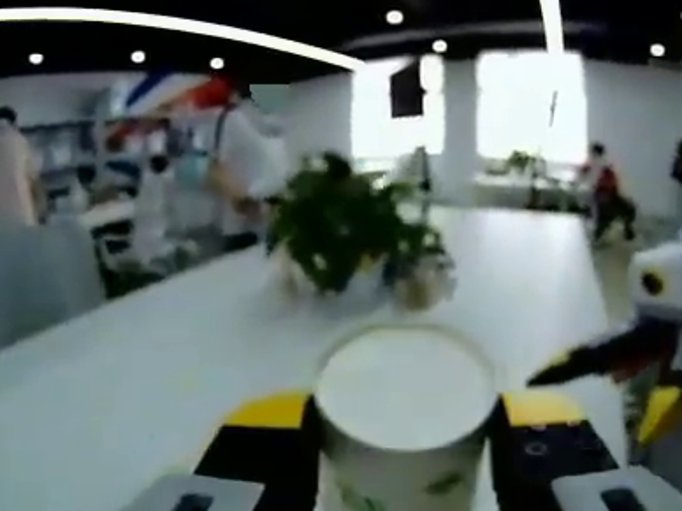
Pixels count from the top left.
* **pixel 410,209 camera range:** 2.8 feet
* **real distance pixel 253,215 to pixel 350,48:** 15.3 feet
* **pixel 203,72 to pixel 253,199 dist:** 16.6 feet
